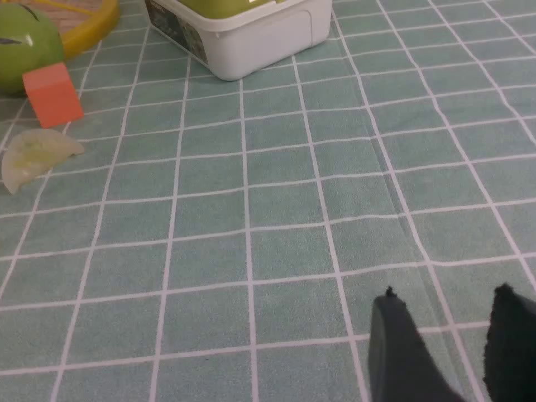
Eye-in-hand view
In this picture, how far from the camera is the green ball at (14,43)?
Approximately 42.5 cm.
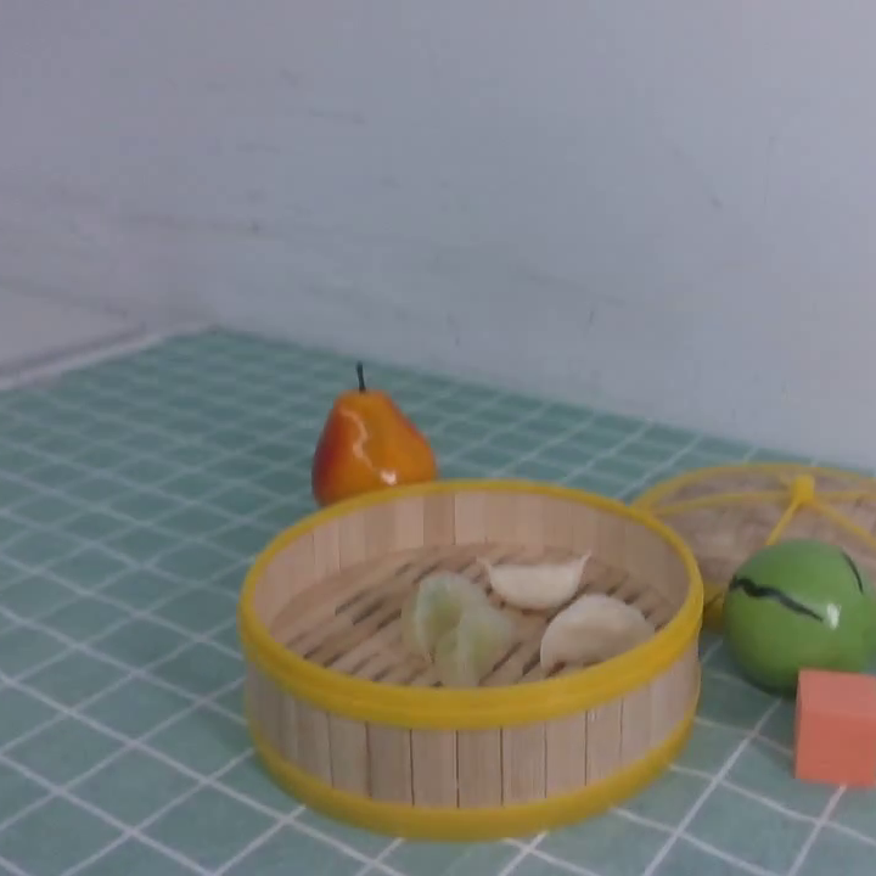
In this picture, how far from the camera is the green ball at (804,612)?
Approximately 53.8 cm.
